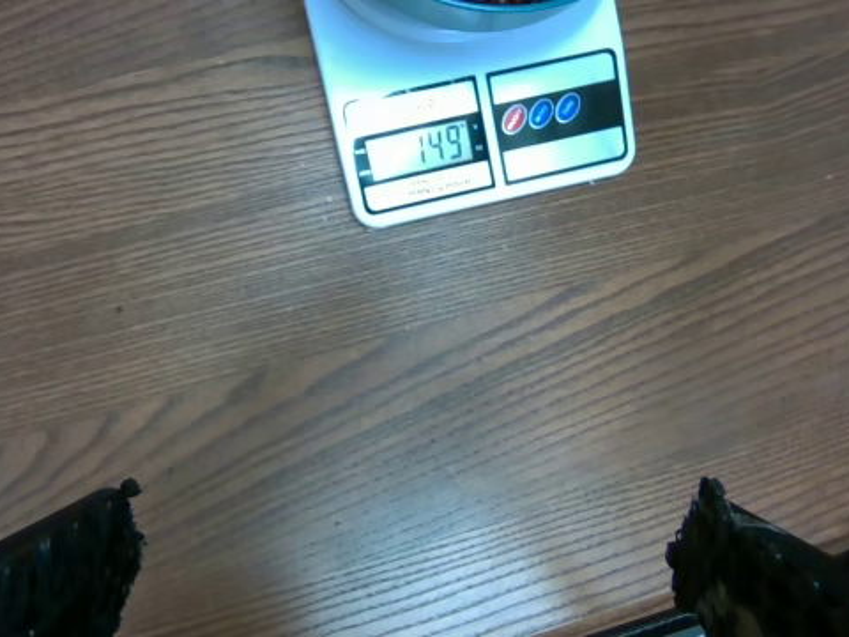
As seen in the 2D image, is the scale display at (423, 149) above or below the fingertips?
above
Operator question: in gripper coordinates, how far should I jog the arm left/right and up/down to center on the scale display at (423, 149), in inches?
right: 0.1, then up: 0.8
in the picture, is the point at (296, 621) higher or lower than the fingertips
lower
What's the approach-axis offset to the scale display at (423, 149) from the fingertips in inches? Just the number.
9.0
